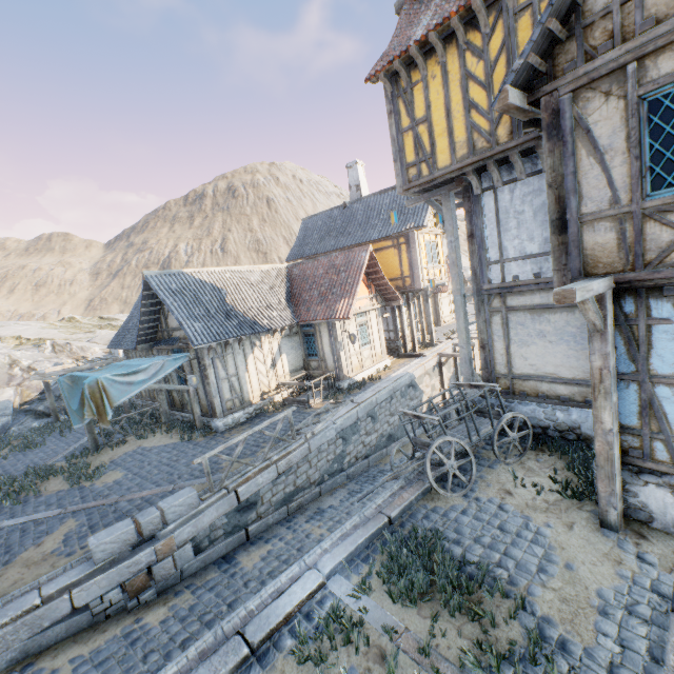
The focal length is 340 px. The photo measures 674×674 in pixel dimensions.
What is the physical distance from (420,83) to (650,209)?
6342 millimetres

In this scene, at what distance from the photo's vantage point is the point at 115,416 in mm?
16953

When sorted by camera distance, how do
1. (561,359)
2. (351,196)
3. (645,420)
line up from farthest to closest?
(351,196)
(561,359)
(645,420)

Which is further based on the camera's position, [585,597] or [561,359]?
[561,359]

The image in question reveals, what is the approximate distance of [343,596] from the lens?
16.8ft

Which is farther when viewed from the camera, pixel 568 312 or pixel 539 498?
pixel 568 312

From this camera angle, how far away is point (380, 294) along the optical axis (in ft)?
59.1

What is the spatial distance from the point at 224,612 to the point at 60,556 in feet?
12.5

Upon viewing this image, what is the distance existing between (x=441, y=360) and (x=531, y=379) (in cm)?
1077

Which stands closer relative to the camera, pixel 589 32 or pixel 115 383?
pixel 589 32

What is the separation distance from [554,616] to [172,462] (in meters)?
10.4

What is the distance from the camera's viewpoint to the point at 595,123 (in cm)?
486

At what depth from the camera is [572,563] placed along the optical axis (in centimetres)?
504

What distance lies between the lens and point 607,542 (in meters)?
5.30

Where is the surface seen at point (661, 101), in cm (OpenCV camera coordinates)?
(416, -301, 432)

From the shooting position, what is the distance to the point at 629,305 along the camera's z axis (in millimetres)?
5148

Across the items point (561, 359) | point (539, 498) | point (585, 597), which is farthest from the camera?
point (561, 359)

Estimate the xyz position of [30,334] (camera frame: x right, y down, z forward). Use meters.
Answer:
(-25.95, -0.22, 28.48)

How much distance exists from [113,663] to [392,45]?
14.6 metres

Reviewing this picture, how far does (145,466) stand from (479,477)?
9995 millimetres

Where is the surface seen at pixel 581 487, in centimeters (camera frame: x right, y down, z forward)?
(482, 296, 664)

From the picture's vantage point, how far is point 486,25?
708 cm

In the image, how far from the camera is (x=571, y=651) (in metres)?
3.94
